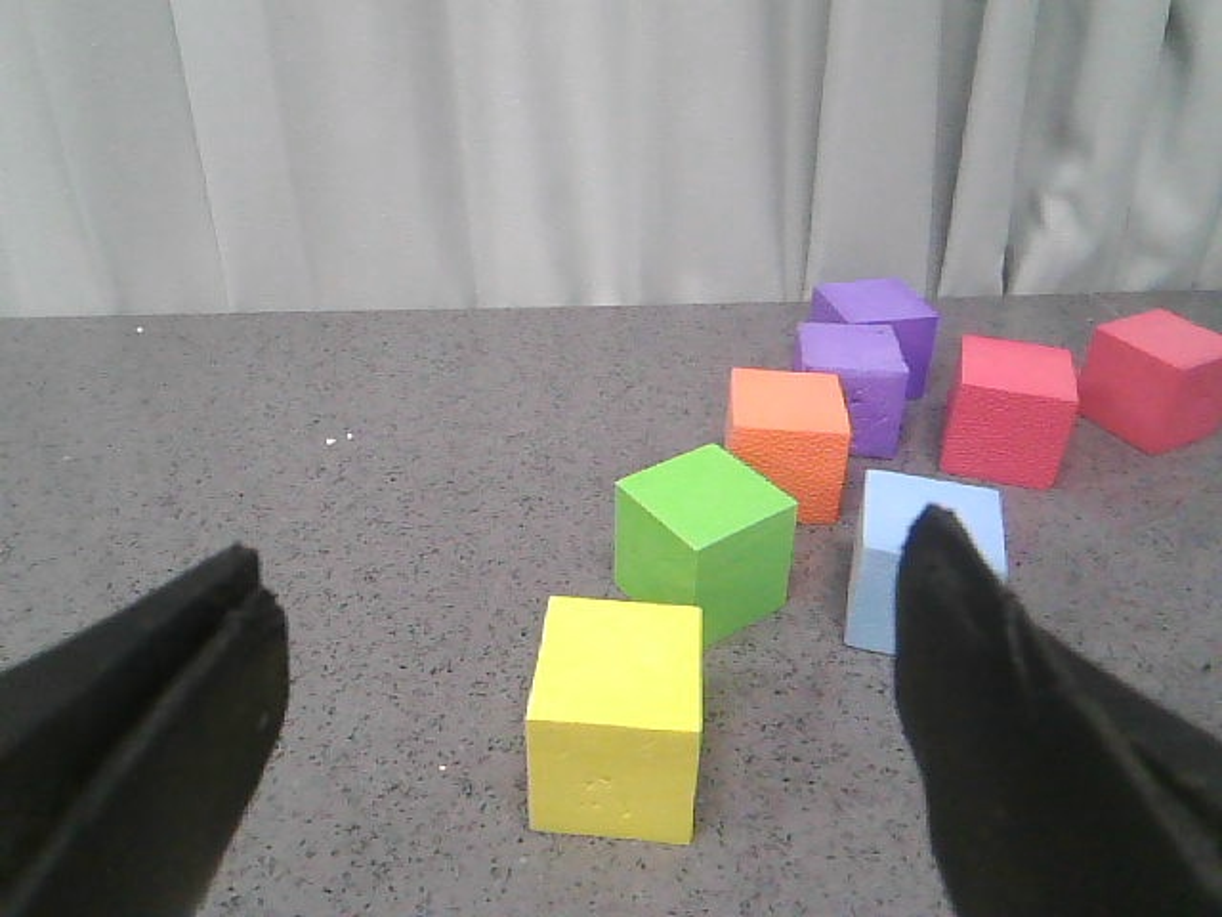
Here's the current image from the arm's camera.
Not the pixel distance, the real one: how far is the orange cube at (787, 419) from the block at (617, 702) (m)? Just the number. -> 0.207
For a two-finger grasp, how wide is the block at (617, 702) (m)? Just the number. -> 0.059
Work out how long the block at (617, 702) is. Give it in m. Just the number. -> 0.084
What's the range from the camera to the orange cube at (787, 419) (m)? Just the number. -> 0.484
Find the distance between the block at (617, 702) and the camera. Give it in m. Just the number. -> 0.324
